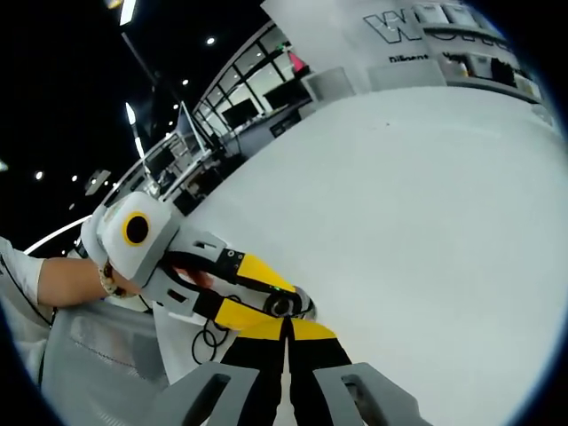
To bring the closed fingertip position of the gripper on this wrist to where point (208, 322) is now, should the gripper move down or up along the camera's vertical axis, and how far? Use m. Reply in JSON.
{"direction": "down", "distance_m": 0.050}

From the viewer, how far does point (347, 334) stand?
11.5 cm

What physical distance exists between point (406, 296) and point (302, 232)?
5.42 inches

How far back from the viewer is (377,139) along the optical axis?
0.986 feet

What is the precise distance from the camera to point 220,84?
3.412 m

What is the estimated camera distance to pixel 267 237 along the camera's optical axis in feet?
0.814

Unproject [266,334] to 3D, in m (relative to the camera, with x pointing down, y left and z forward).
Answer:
(0.052, 0.009, 0.080)

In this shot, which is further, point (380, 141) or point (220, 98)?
point (220, 98)

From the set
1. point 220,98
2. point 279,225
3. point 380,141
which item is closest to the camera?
point 279,225

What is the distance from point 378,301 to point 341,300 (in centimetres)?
3.0

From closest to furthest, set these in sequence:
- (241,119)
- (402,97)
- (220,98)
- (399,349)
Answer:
1. (399,349)
2. (402,97)
3. (241,119)
4. (220,98)

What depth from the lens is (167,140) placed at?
13.677ft

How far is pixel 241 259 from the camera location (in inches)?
5.99

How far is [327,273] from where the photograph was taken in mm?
163

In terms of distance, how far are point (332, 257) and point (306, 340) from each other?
107 millimetres

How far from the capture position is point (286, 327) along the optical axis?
94 millimetres

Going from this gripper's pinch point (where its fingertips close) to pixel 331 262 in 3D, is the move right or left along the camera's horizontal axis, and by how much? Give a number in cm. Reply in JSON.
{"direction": "right", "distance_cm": 3.8}

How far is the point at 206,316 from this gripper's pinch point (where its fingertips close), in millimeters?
67

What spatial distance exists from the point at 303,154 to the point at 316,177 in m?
0.142

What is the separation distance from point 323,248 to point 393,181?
12.4 cm

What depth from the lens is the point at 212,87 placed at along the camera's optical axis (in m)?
3.422

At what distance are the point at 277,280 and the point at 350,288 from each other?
60 mm

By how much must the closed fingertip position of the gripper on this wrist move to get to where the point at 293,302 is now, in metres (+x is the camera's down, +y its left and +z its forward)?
(-0.004, -0.001, 0.010)

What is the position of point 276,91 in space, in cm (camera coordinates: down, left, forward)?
(-242.5, 17.4, 273.4)

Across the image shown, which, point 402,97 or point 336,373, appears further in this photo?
point 402,97

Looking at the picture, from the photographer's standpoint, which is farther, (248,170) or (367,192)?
(248,170)

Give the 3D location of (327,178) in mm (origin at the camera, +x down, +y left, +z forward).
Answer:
(-75, -64, 281)
